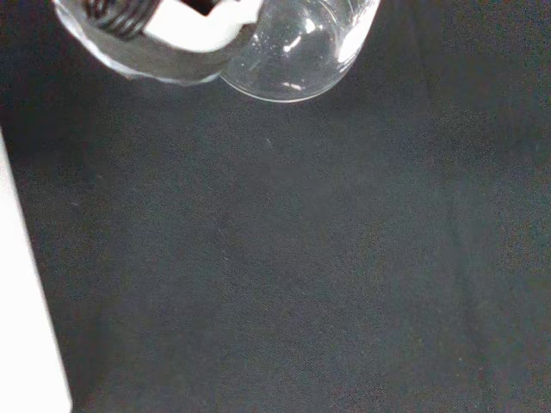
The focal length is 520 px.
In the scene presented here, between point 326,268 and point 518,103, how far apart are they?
0.463 feet

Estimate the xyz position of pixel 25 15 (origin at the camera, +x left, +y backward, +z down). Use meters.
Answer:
(0.110, -0.231, -0.084)

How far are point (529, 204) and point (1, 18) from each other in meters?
0.27

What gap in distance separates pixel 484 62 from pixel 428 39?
0.111ft

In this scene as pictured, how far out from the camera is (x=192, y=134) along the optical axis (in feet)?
0.80

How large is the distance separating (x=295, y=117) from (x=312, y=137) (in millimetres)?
12

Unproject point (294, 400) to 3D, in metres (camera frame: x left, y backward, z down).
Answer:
(-0.008, -0.235, 0.086)

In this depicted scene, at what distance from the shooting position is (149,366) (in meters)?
0.22

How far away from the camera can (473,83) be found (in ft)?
0.92

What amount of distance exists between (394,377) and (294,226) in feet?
0.28

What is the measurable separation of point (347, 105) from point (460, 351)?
0.436 feet

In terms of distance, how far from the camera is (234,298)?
9.33 inches

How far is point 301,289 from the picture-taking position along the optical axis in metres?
0.24

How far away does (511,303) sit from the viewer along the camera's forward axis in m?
0.27

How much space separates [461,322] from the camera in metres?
0.26

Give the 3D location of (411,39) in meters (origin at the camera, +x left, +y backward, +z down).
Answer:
(-0.069, -0.276, -0.088)

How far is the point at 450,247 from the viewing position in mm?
265

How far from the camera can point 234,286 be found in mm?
238
